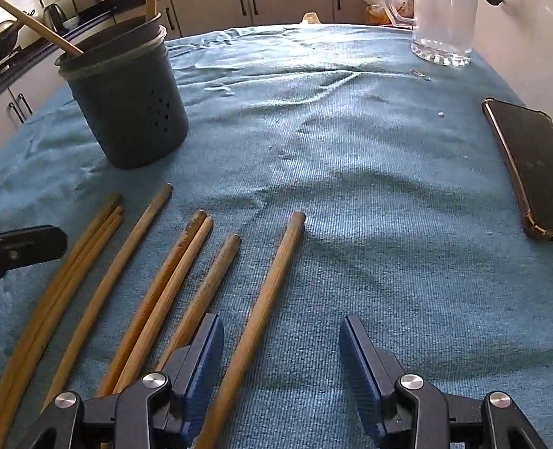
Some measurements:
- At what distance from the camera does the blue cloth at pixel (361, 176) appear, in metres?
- 0.181 metres
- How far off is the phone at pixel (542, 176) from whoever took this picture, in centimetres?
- 15.5 centimetres
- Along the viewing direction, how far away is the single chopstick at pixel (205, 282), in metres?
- 0.142 metres
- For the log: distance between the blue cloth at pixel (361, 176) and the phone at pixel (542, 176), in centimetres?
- 13.8 centimetres
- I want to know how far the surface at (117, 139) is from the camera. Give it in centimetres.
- 19.7 centimetres
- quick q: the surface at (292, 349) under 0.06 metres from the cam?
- no
